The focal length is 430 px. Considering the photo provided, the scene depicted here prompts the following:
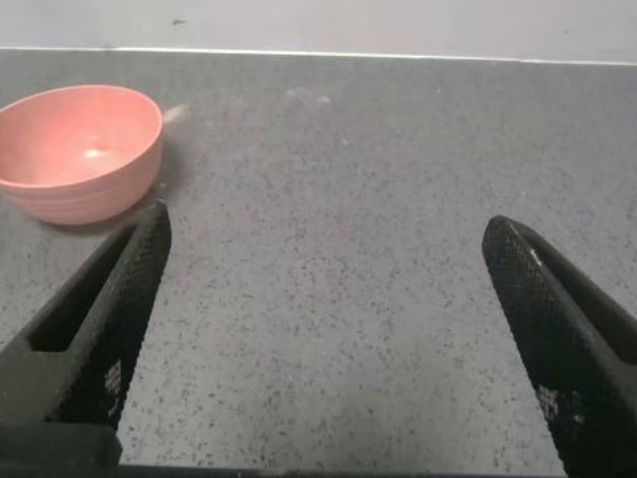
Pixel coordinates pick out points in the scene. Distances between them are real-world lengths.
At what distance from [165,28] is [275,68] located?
166 mm

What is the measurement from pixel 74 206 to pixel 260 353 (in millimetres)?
180

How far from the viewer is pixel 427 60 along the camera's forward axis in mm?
621

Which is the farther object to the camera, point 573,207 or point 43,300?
point 573,207

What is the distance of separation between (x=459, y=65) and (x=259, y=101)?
0.965 ft

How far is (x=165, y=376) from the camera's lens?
0.874ft

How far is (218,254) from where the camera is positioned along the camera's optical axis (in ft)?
1.12

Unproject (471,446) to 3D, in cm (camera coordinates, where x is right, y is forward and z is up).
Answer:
(8.7, 25.0, -11.9)

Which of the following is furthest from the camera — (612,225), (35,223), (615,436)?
(612,225)

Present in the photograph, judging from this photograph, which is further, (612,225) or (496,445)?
(612,225)

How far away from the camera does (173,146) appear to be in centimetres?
44.5

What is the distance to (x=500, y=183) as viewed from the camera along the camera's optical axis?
428 millimetres

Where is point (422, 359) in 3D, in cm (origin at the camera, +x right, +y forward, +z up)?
(6.8, 28.9, -8.0)

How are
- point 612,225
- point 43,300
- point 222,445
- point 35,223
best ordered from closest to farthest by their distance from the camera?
point 222,445 < point 43,300 < point 35,223 < point 612,225

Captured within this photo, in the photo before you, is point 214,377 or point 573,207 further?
point 573,207

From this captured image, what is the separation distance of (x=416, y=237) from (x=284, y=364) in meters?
0.16

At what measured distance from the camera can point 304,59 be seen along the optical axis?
61.0cm

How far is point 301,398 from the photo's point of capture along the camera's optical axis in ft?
0.86

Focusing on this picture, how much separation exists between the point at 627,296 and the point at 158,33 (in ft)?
2.03

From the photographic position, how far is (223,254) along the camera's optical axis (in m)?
0.34

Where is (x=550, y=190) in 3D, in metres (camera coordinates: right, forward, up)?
(0.219, 0.423, 0.046)

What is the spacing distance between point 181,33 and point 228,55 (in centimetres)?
7.1

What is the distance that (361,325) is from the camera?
30.3 cm
